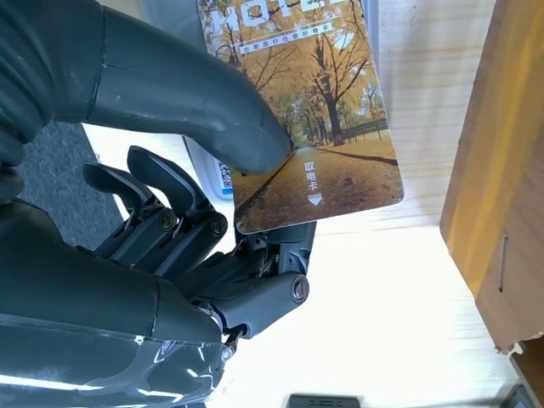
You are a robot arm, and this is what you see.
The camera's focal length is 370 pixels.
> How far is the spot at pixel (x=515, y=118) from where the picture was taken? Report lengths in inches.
It's roughly 6.0 inches from the lens.
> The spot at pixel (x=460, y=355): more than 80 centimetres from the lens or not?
No
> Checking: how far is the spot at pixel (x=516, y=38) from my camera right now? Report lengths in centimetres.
Depth: 15.4 centimetres.
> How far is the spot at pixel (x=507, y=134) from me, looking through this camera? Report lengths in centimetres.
It's roughly 16.0 centimetres from the lens.
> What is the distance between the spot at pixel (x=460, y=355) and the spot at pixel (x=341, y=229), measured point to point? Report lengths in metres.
Somewhere around 0.184 metres.
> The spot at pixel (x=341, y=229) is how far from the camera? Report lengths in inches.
9.8 inches, roughly.
